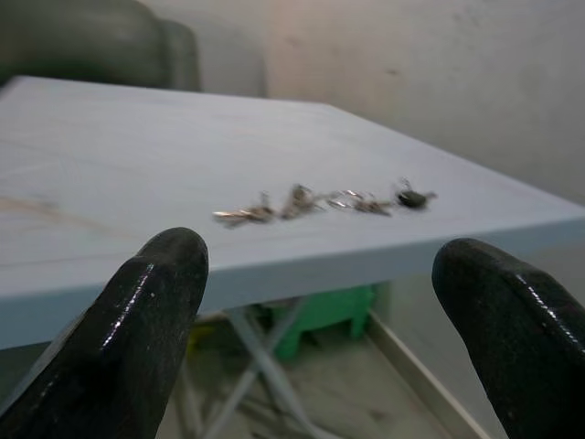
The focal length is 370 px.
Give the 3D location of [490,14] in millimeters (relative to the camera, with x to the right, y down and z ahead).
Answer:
(448, -477, 856)

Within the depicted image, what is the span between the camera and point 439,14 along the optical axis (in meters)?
0.95

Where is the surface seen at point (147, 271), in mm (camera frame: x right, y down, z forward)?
(-29, 10, 73)

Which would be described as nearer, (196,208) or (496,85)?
(196,208)

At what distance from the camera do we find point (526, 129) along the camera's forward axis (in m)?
0.83

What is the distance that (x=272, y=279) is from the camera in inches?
12.38

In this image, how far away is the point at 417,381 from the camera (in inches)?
42.91

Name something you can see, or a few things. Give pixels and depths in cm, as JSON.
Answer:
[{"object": "keys", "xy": [306, 202], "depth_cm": 40.4}]

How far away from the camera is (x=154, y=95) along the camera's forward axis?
2.821 ft

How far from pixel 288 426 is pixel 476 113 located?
90.8cm

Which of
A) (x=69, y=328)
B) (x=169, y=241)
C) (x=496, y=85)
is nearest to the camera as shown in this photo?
(x=69, y=328)

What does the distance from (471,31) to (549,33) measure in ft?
0.53

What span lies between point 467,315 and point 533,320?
0.02 metres

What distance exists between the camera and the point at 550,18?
2.618ft

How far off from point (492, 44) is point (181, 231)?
992 mm

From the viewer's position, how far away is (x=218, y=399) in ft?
3.24

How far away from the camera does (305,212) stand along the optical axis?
15.55 inches
